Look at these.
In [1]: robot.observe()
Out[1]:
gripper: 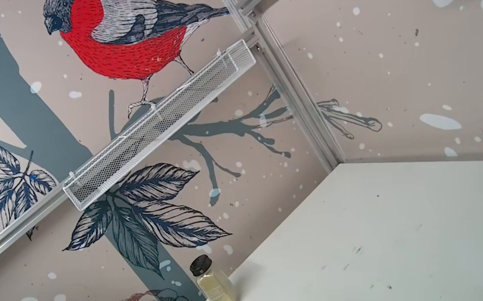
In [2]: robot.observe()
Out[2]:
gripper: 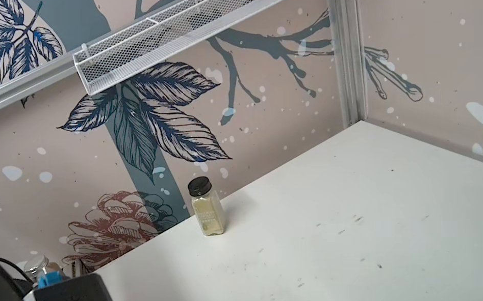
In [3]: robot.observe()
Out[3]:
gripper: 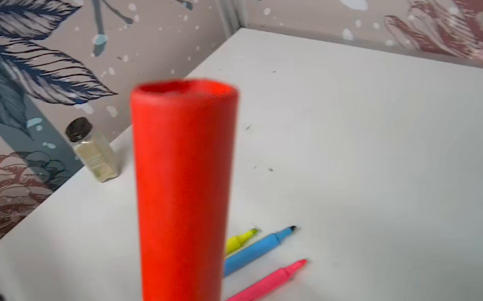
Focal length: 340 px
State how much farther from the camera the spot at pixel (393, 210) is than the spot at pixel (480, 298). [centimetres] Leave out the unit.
7.7

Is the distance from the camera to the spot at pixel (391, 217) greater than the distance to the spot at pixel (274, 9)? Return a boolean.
False

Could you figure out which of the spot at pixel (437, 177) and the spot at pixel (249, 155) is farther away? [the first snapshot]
spot at pixel (249, 155)

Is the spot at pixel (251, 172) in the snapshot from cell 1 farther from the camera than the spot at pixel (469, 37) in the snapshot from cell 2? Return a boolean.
True

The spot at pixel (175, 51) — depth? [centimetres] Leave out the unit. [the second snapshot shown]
60.3

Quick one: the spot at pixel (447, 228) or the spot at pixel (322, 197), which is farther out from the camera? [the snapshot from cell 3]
spot at pixel (322, 197)

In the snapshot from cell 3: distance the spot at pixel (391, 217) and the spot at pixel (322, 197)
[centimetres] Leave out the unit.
7.4

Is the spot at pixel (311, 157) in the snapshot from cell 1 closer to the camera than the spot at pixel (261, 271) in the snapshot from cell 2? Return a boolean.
False

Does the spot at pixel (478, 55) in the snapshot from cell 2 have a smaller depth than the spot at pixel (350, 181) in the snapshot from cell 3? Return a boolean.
False

